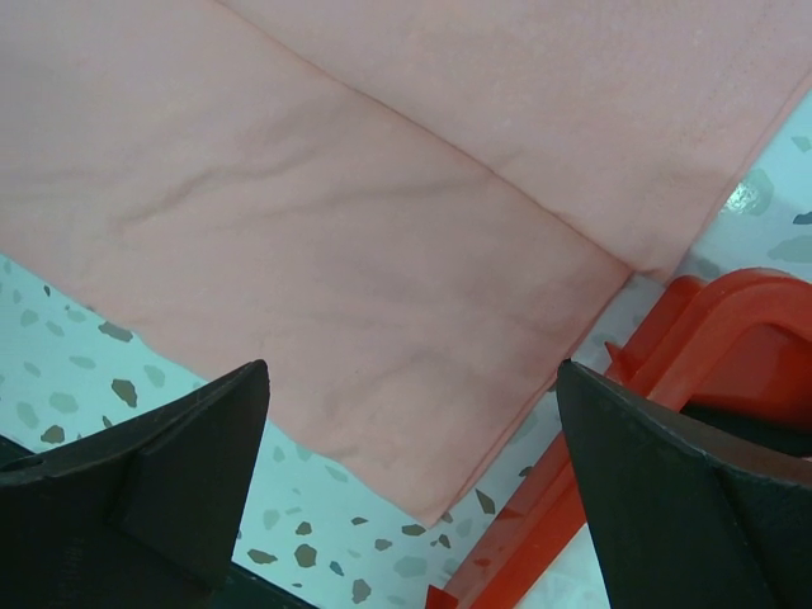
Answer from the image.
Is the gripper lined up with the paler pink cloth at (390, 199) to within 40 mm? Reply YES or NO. YES
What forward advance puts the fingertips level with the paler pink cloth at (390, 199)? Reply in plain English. The forward distance from the fingertips along the gripper's axis to the paler pink cloth at (390, 199) is 104 mm.
